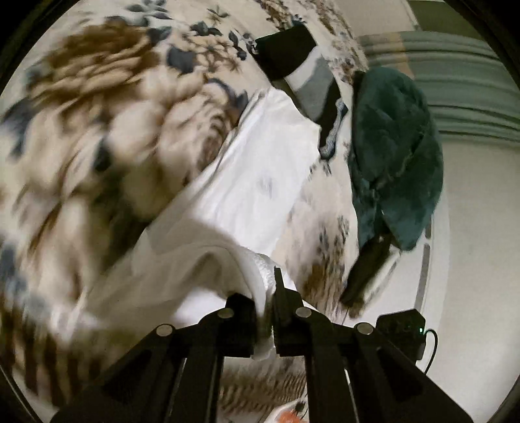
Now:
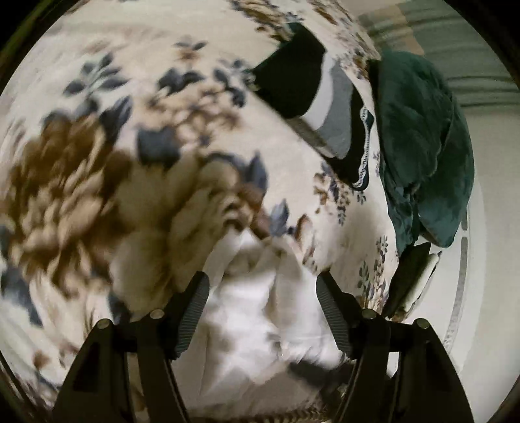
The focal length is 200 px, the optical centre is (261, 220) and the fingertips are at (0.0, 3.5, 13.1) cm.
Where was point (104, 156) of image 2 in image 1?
[143, 51]
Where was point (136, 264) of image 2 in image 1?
[135, 123]
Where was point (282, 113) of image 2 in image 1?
[269, 77]
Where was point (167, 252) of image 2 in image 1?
[163, 126]
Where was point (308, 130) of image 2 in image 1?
[288, 90]
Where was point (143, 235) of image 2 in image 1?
[150, 105]
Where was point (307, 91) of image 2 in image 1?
[293, 62]
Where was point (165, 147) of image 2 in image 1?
[185, 61]
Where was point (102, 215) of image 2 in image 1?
[127, 83]
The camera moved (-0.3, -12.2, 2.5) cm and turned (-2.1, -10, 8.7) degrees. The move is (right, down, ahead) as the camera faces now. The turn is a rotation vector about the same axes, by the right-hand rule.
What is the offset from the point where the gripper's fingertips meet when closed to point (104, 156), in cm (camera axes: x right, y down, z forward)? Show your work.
Match in image 1: (143, 51)
Lens distortion: too large to triangulate
Depth ≈ 12.5 cm
Right of the camera ≈ -13.4 cm
Down from the camera ≈ -5.5 cm
Offset = (right, down, depth) - fingertips = (-13.4, -5.5, 12.5) - (0.0, 3.5, 13.1) = (-13.4, -9.0, -0.6) cm
Would closing now pinch that exact spot? no
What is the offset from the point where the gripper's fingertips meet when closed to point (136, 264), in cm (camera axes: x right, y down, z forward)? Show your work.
Match in image 1: (135, 123)
Lens distortion: too large to triangulate
Depth ≈ 14.4 cm
Right of the camera ≈ -10.8 cm
Down from the camera ≈ 3.7 cm
Offset = (right, down, depth) - fingertips = (-10.8, 3.7, 14.4) - (0.0, 3.5, 13.1) = (-10.8, 0.2, 1.3) cm
Would closing now pinch that exact spot? no
